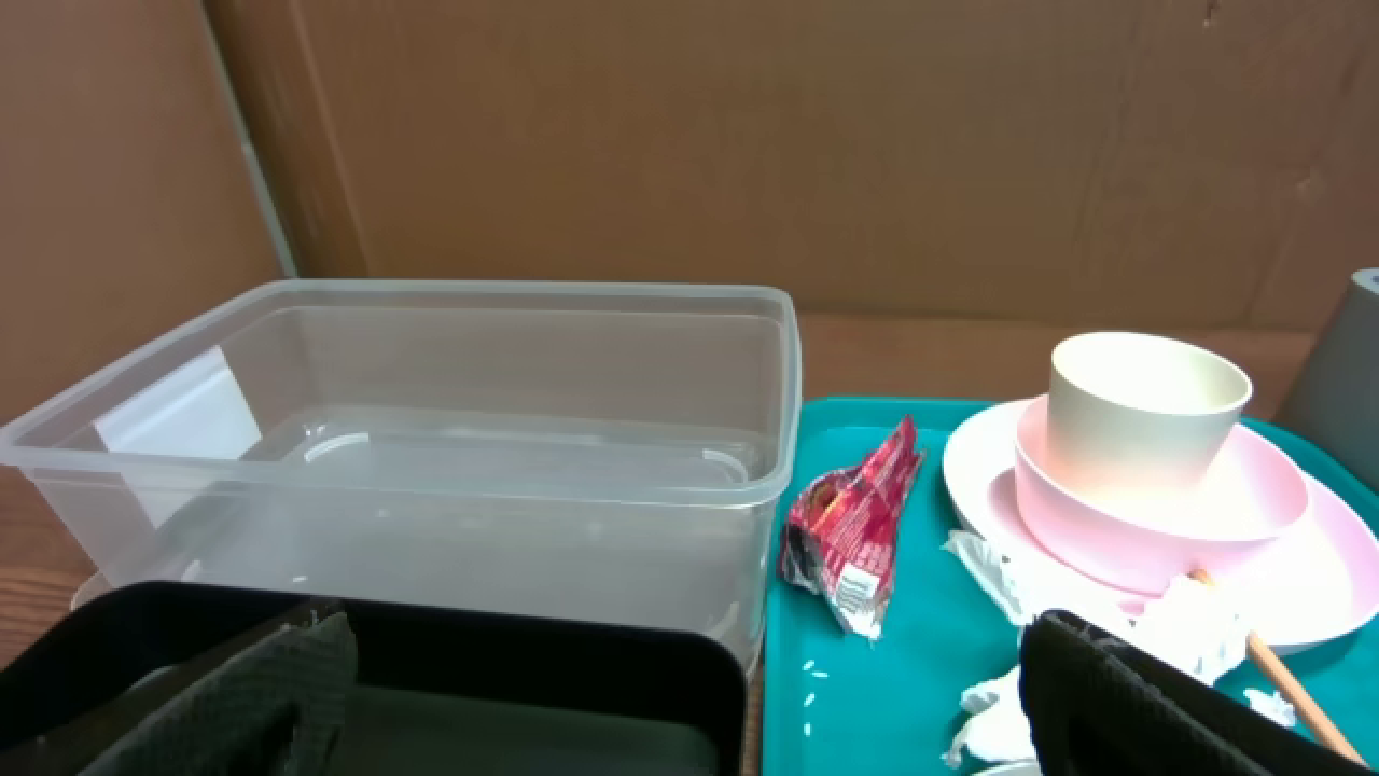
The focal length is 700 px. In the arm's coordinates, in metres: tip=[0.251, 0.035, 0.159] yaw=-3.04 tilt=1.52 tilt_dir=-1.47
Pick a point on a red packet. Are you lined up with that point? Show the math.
Red packet: at (850, 505)
Where the gripper would land if it went straight down: below the picture
Offset right in the picture ≈ 0.076 m
Offset up in the picture ≈ 0.205 m
Picture right, in the arm's axes = (cos(yaw), sin(yaw)) = (cos(-3.04), sin(-3.04)) = (-0.995, -0.101)
Picture up, in the arm's axes = (-sin(yaw), cos(yaw)) = (0.101, -0.995)
Move = offset right × picture right + offset up × picture up = 0.076 × (-0.995, -0.101) + 0.205 × (0.101, -0.995) = (-0.055, -0.212) m
New position = tip + move = (0.251, 0.035) + (-0.055, -0.212) = (0.196, -0.177) m
Length of the move = √((-0.055)² + (-0.212)²) = 0.219 m
Lined up (within 0.02 m)? 0.219 ≥ 0.02, so no
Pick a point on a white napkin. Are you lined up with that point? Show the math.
White napkin: at (1190, 628)
Where the gripper would land if it went straight down: below the picture
Offset right in the picture ≈ 0.181 m
Offset up in the picture ≈ 0.112 m
Picture right, in the arm's axes = (cos(yaw), sin(yaw)) = (cos(-3.04), sin(-3.04)) = (-0.995, -0.101)
Picture up, in the arm's axes = (-sin(yaw), cos(yaw)) = (0.101, -0.995)
Move = offset right × picture right + offset up × picture up = 0.181 × (-0.995, -0.101) + 0.112 × (0.101, -0.995) = (-0.169, -0.130) m
New position = tip + move = (0.251, 0.035) + (-0.169, -0.130) = (0.082, -0.095) m
Length of the move = √((-0.169)² + (-0.130)²) = 0.213 m
Lined up (within 0.02 m)? 0.213 ≥ 0.02, so no
